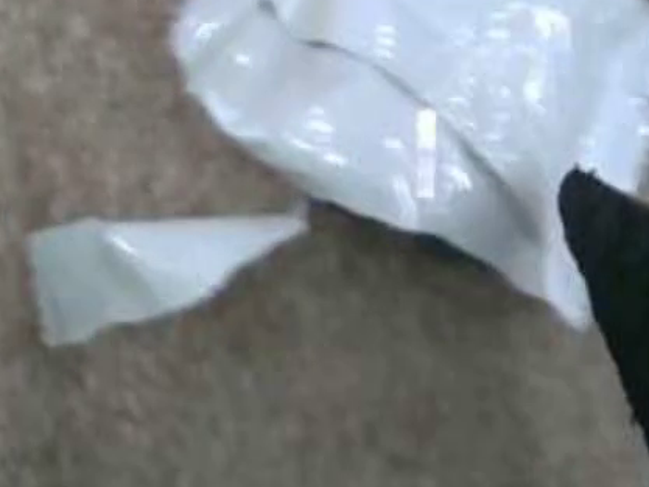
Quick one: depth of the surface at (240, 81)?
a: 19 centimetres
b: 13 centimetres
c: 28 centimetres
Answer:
b
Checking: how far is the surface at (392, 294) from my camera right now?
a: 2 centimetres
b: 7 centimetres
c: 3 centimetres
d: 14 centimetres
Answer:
d
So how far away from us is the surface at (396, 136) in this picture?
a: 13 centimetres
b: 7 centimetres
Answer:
a
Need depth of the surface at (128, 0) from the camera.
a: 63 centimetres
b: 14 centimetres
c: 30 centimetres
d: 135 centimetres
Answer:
b
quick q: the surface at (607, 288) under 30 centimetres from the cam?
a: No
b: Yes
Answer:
b
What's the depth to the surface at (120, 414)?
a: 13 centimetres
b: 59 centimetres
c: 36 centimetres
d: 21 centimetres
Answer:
a
